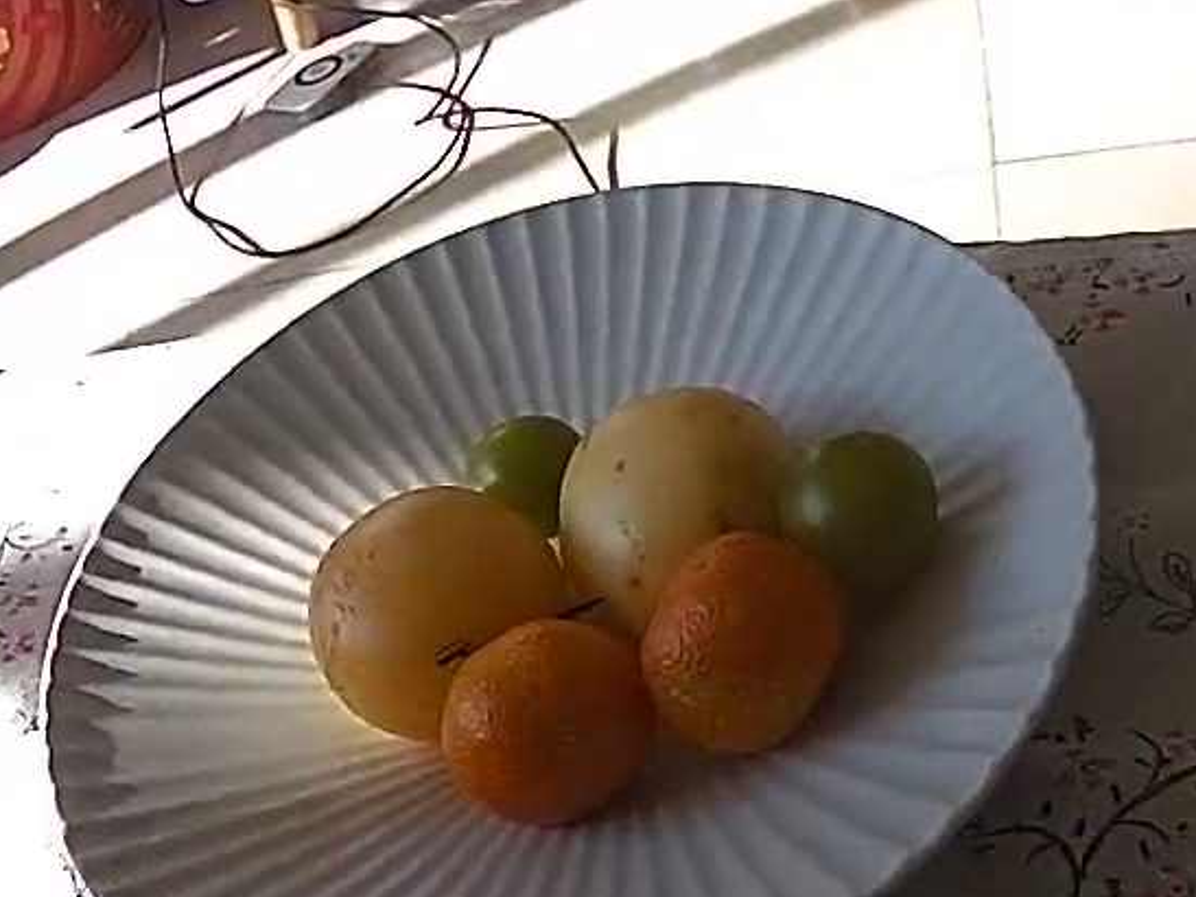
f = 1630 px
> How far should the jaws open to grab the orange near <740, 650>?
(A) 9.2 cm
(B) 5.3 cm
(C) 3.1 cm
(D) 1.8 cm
(C)
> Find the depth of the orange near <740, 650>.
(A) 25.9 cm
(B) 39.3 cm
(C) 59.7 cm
(A)
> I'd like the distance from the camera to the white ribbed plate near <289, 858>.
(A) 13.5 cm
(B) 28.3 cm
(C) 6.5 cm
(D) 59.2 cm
(B)
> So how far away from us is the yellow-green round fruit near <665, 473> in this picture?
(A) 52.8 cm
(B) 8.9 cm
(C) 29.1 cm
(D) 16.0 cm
(C)
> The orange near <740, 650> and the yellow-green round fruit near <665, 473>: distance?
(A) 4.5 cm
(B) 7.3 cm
(A)
